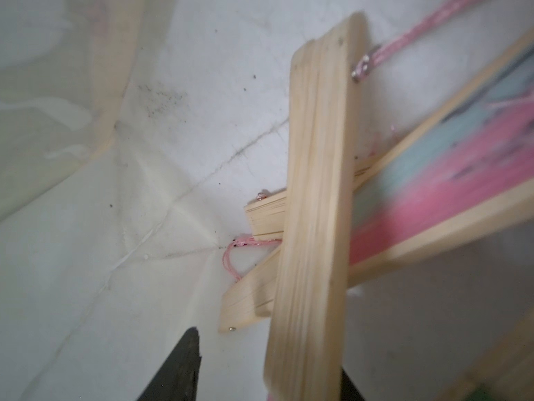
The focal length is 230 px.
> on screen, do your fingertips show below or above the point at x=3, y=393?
above
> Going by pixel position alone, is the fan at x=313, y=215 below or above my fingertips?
above
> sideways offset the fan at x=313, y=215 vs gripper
20 millimetres to the right
